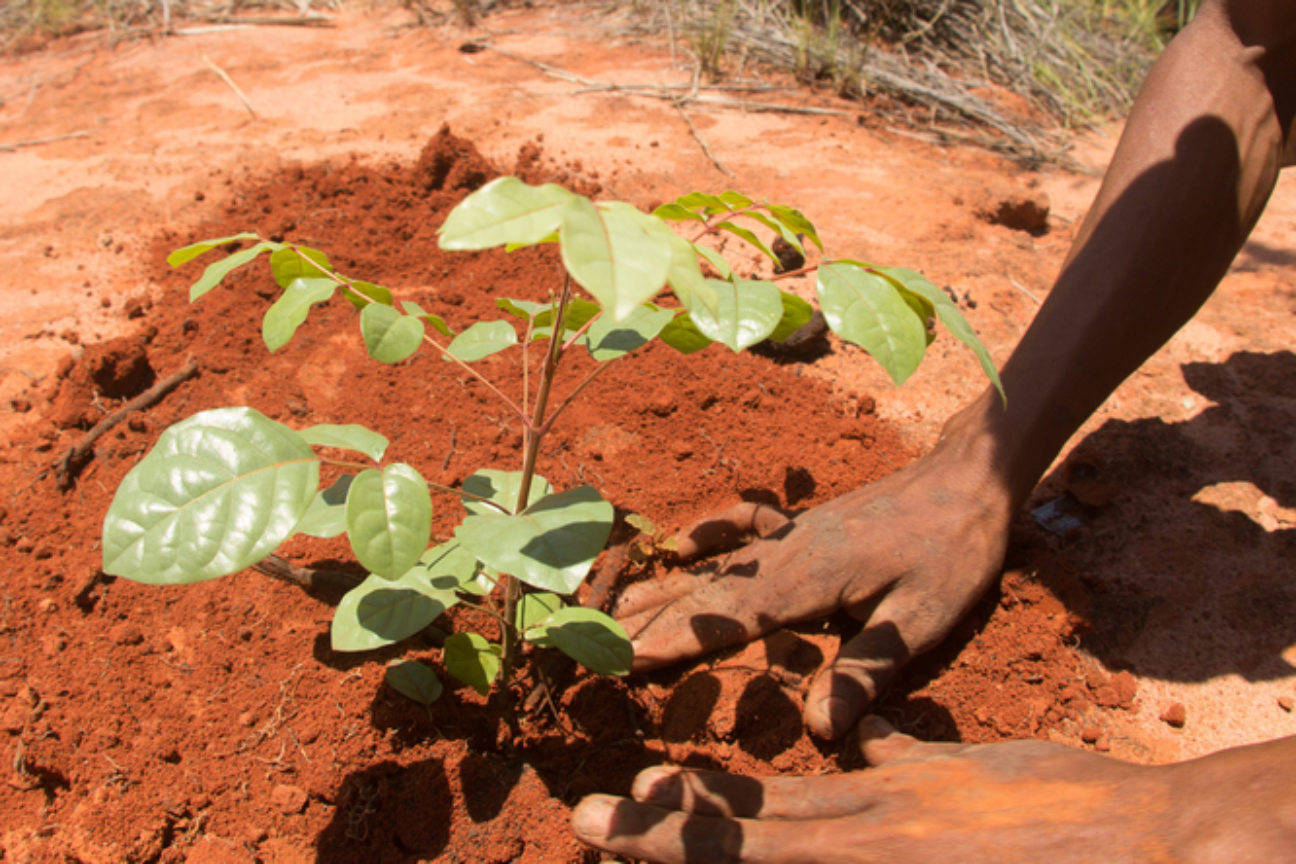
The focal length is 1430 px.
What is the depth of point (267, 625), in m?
0.595
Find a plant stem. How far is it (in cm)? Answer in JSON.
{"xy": [530, 471], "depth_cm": 50.0}
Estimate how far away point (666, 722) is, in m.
0.583
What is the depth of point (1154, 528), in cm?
71.7
